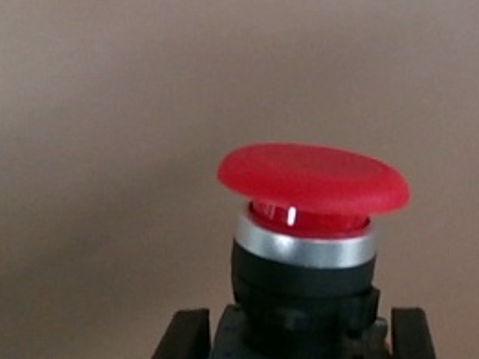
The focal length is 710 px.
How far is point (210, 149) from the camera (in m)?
0.440
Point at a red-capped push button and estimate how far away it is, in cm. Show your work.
Pixel: (314, 193)
Opposite edges: (219, 179), (403, 205)
Size in the image = √((403 − 219)² + (205 − 179)²) = 186 px
True size ≈ 3.7 cm
Distance = focal length × true size ÷ size in the image = 710 × 3.7 ÷ 186 = 14.1 cm
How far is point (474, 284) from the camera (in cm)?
46.0
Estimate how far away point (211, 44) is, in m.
0.429
